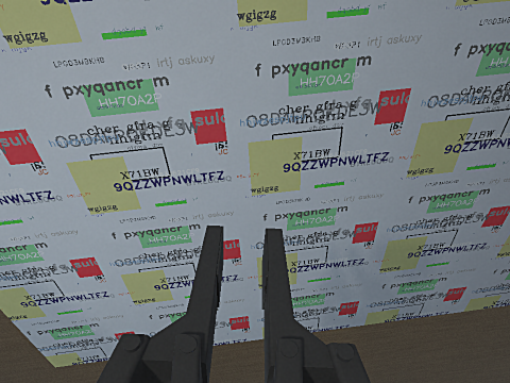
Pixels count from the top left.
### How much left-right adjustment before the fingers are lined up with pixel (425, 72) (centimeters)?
right by 21 cm

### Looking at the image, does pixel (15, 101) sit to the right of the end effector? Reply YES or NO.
NO

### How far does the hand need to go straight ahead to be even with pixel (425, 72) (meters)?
roughly 0.34 m

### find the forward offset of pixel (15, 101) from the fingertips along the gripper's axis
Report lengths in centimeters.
roughly 28 cm

